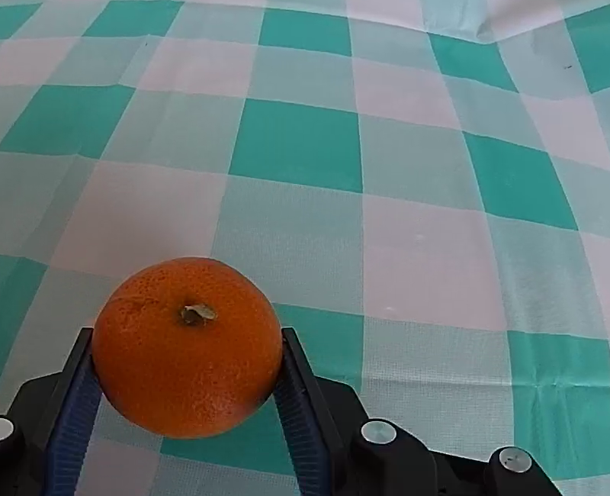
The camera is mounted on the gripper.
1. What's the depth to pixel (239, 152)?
about 20.0 cm
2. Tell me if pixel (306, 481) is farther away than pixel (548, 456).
no
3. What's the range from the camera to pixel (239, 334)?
about 10.0 cm
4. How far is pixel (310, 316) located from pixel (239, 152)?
about 8.3 cm
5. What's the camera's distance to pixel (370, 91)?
about 24.3 cm
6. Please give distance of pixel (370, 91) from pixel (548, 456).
about 19.3 cm
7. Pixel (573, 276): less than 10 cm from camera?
no
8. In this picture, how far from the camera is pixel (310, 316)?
about 15.7 cm
